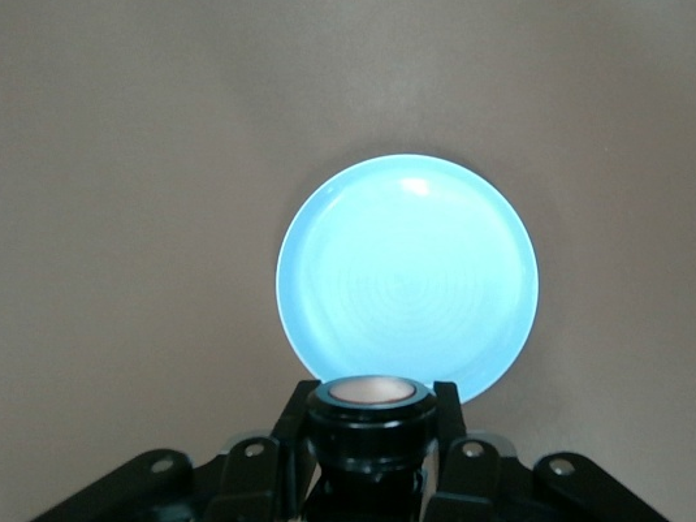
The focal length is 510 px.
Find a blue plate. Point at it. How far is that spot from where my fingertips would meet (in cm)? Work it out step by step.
Where the fingertips would meet: at (375, 427), depth: about 16.4 cm
Blue plate: at (407, 276), depth: about 37.1 cm
Ahead = object depth - fingertip depth = 37.1 - 16.4 = 20.7 cm
Right of the fingertips: about 1.1 cm
Down from the fingertips: about -3.3 cm
Total distance = sqrt(ahead^2 + right^2 + down^2) = sqrt(20.7^2 + 1.1^2 + (-3.3)^2) = 21.0 cm
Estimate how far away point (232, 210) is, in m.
0.376
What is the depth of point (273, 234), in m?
0.376
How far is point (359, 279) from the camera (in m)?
0.372
